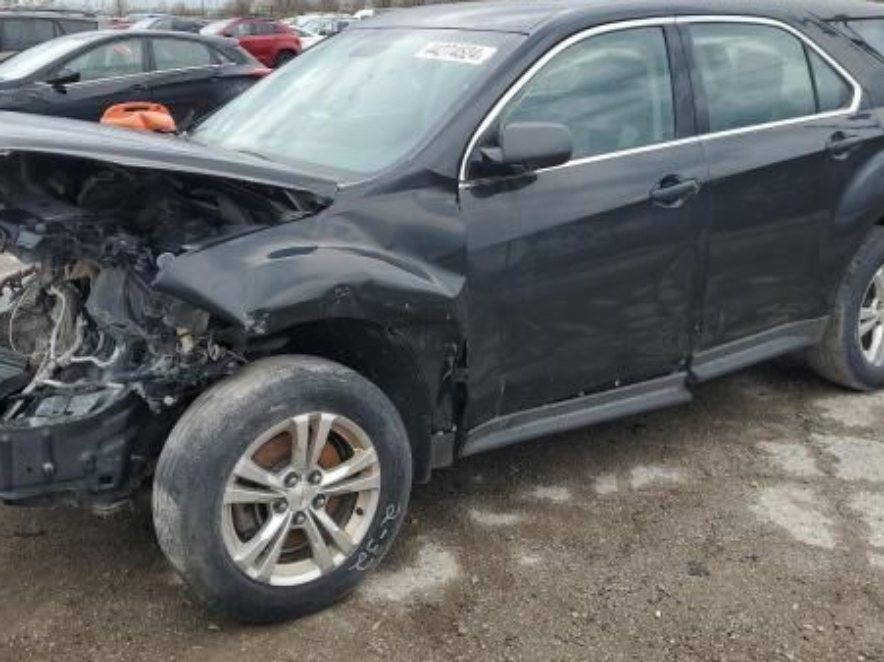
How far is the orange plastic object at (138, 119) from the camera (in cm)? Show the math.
Edges: (98, 120), (177, 127)
Physical size ≈ 35.3 cm
Size in pixels = √((177 − 98)² + (127 − 120)²) = 79 px
Focal length ≈ 1020 px
Distance = focal length × physical size / size in pixels = 1020 × 35.3 / 79 = 455.8 cm
